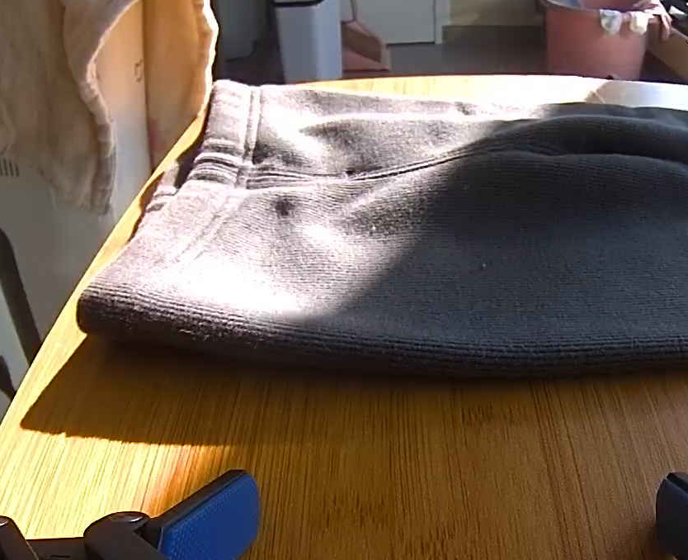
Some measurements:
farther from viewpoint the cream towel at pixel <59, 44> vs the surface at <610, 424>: cream towel at pixel <59, 44>
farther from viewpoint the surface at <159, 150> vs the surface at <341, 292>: surface at <159, 150>
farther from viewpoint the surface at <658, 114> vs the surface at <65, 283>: surface at <65, 283>
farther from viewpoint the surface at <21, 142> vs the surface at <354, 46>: surface at <354, 46>
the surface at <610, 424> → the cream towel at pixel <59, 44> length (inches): 13.7
